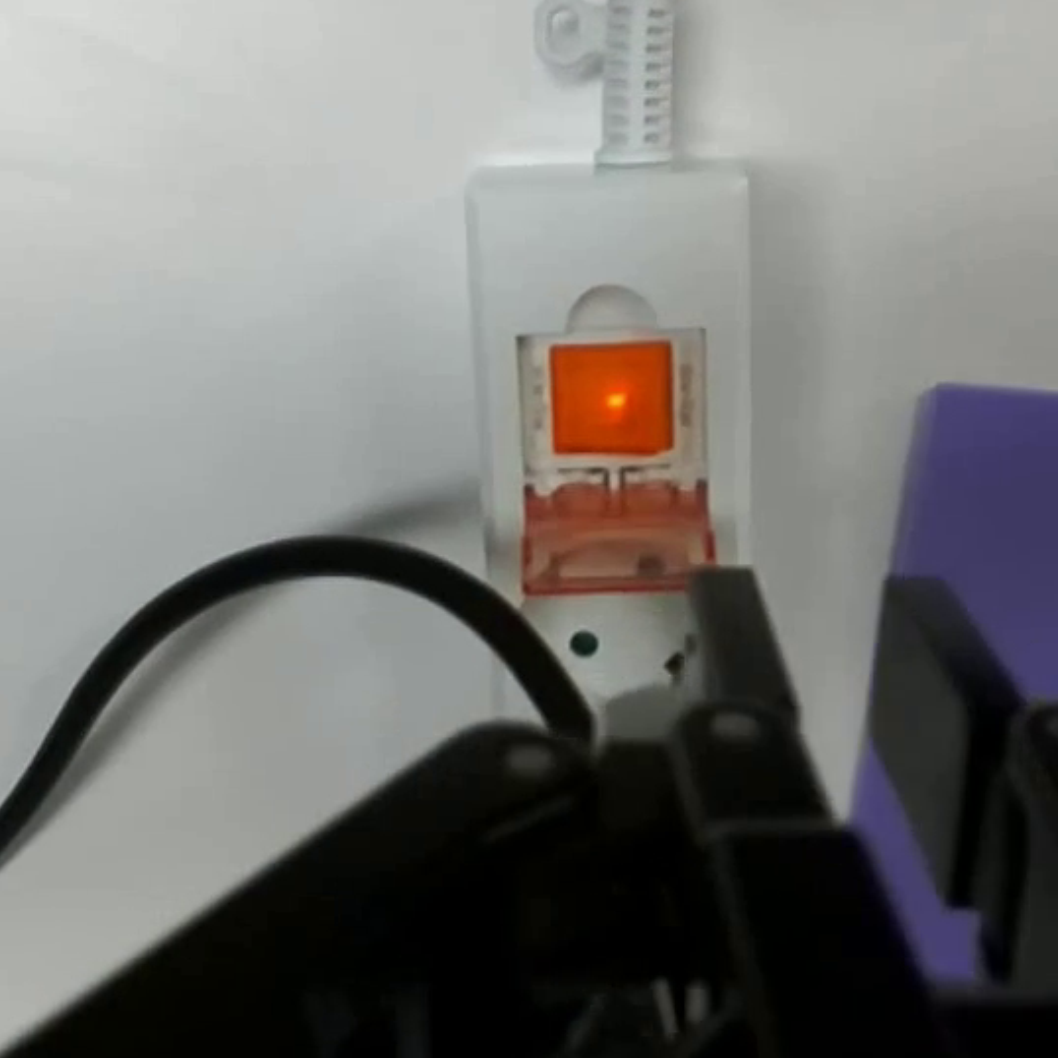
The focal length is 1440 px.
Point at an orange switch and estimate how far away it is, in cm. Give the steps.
Location: (606, 376)
Edge pixels: (552, 400), (671, 397)
Size in pixels = √((671 - 552)² + (400 - 397)²) = 119 px
Actual size ≈ 2.1 cm
Depth = focal length · actual size / size in pixels = 1440 · 2.1 / 119 = 25.4 cm
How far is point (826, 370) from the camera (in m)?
0.291
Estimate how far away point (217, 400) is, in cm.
29.2
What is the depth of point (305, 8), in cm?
27.0
